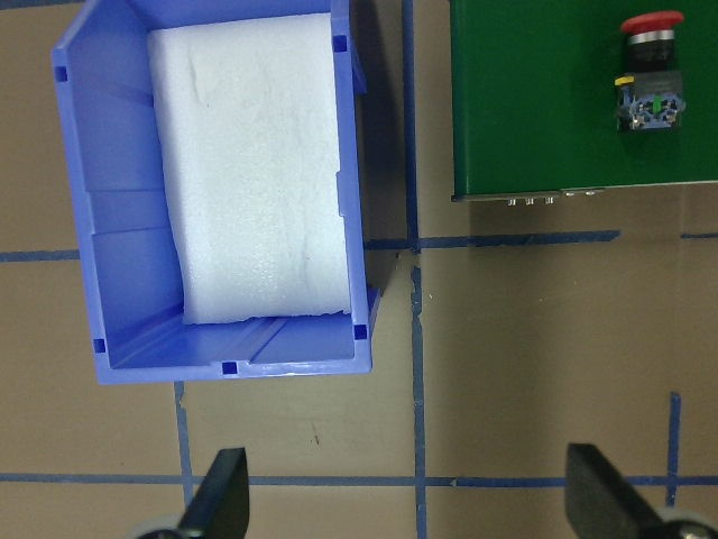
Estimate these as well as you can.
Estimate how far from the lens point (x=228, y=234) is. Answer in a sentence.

The range from the camera to point (x=228, y=234) is 464 millimeters.

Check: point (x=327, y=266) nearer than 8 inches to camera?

no

